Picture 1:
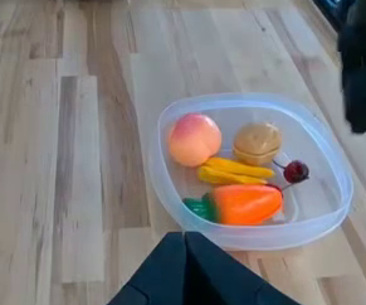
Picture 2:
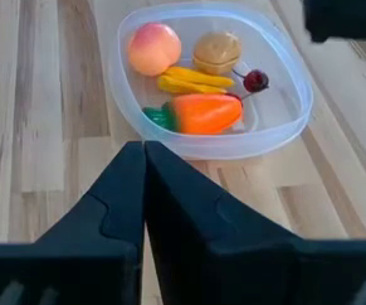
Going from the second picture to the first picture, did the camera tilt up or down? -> up
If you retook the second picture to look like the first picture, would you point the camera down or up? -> up
